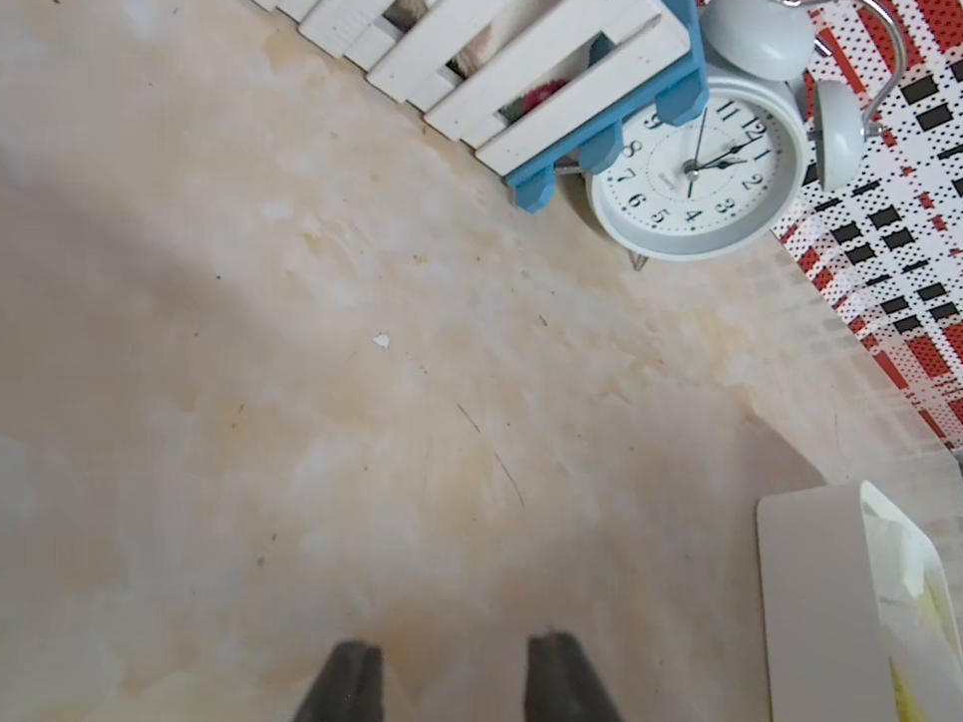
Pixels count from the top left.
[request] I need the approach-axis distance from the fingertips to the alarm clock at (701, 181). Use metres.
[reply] 0.27 metres.
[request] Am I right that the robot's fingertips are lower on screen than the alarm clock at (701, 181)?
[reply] Yes.
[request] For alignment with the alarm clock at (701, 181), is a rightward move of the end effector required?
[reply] Yes.
